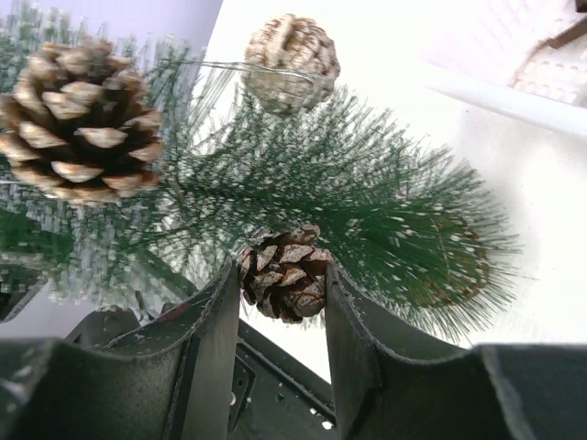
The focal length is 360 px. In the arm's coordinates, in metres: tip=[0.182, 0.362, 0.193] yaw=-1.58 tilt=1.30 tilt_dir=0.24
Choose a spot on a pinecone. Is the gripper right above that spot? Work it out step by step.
Pinecone: pixel (285, 287)
Spot straight below the gripper: (284, 271)
Error right in the picture ≈ 0.009 m
Error up in the picture ≈ -0.009 m
Picture right, in the arm's axes = (cos(yaw), sin(yaw)) = (cos(-1.58), sin(-1.58)) = (-0.009, -1.000)
Picture up, in the arm's axes = (-sin(yaw), cos(yaw)) = (1.000, -0.009)
Move = error right × picture right + error up × picture up = 0.009 × (-0.009, -1.000) + (-0.009) × (1.000, -0.009) = (-0.009, -0.009) m
Target = tip + move = (0.182, 0.362) + (-0.009, -0.009) = (0.173, 0.353) m
Distance to move = √((-0.009)² + (-0.009)²) = 0.013 m
Lined up (within 0.02 m)? 0.013 < 0.02, so yes
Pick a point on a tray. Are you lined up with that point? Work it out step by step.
Tray: pixel (514, 103)
Spot straight below the gripper: (284, 271)
Error right in the picture ≈ 0.086 m
Error up in the picture ≈ 0.083 m
Picture right, in the arm's axes = (cos(yaw), sin(yaw)) = (cos(-1.58), sin(-1.58)) = (-0.009, -1.000)
Picture up, in the arm's axes = (-sin(yaw), cos(yaw)) = (1.000, -0.009)
Move = error right × picture right + error up × picture up = 0.086 × (-0.009, -1.000) + 0.083 × (1.000, -0.009) = (0.082, -0.087) m
Target = tip + move = (0.182, 0.362) + (0.082, -0.087) = (0.264, 0.275) m
Distance to move = √(0.082² + (-0.087)²) = 0.120 m
Lined up (within 0.02 m)? 0.120 ≥ 0.02, so no
